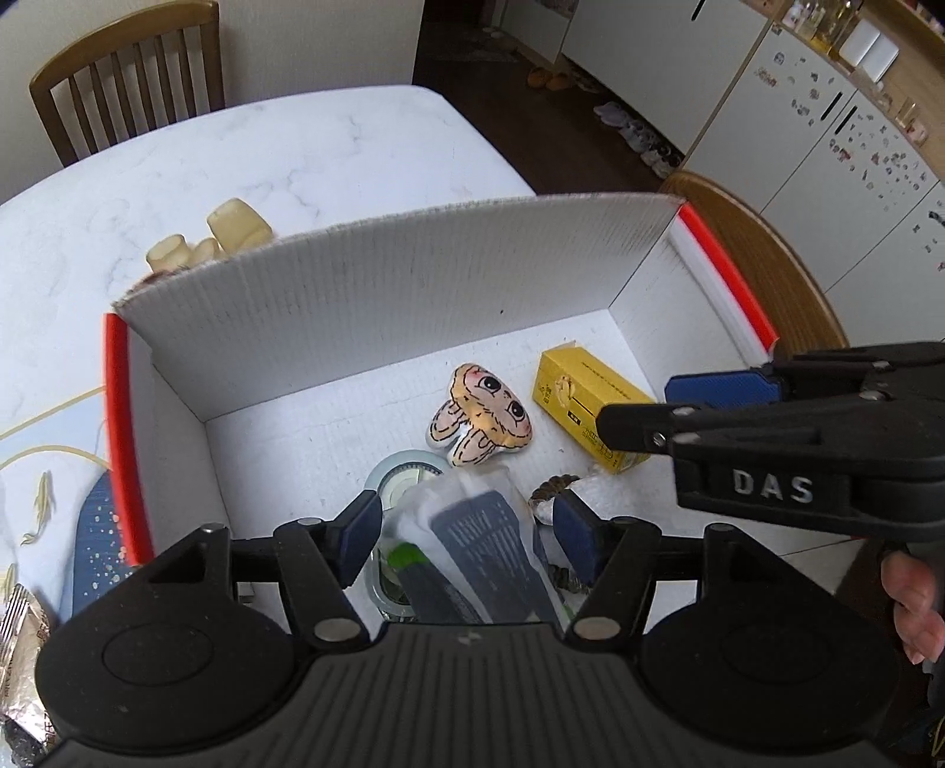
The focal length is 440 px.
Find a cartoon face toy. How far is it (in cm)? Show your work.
Location: (484, 419)
Edge pixels: (448, 458), (508, 387)
Size in pixels = sqrt((508 - 448)^2 + (458 - 387)^2) = 93 px
Real size: about 4.9 cm
Depth = focal length * real size / size in pixels = 440 * 4.9 / 93 = 23.2 cm
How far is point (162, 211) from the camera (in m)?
0.271
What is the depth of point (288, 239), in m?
0.144
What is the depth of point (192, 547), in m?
0.080
